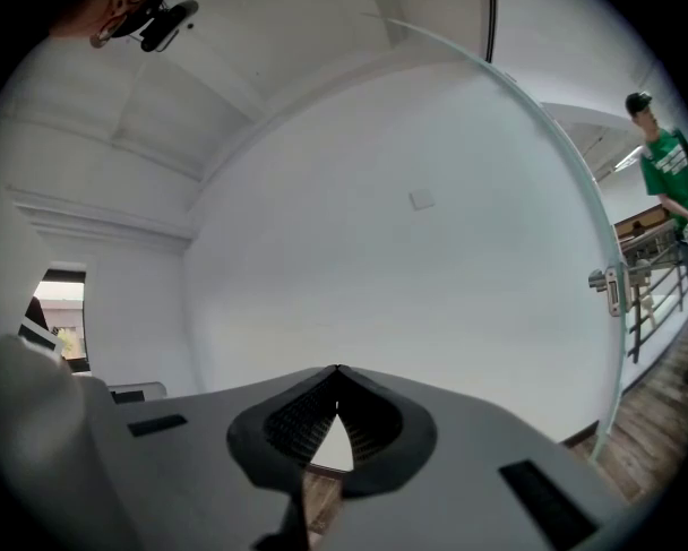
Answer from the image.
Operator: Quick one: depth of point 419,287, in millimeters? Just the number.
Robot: 660
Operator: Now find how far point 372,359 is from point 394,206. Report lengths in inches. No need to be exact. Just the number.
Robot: 27
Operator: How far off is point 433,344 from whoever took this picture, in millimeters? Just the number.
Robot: 616
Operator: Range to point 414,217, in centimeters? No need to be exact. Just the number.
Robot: 69
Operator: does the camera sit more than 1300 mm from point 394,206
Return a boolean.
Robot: false
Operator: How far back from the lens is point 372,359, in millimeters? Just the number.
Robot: 695
